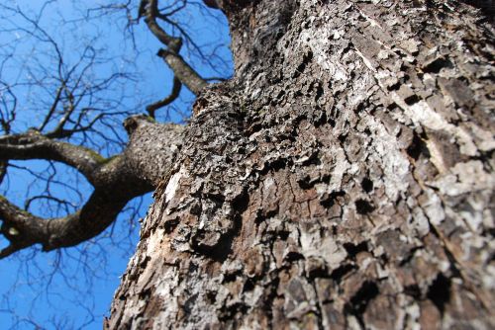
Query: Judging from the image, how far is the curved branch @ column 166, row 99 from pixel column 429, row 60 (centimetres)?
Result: 224.9 cm
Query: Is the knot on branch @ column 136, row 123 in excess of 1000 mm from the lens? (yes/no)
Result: yes
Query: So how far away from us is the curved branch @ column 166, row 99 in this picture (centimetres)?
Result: 316.2 cm
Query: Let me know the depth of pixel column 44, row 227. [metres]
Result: 2.222 m
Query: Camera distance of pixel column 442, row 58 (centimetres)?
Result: 114.0 cm
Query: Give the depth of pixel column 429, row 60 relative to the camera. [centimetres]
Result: 115.0 cm
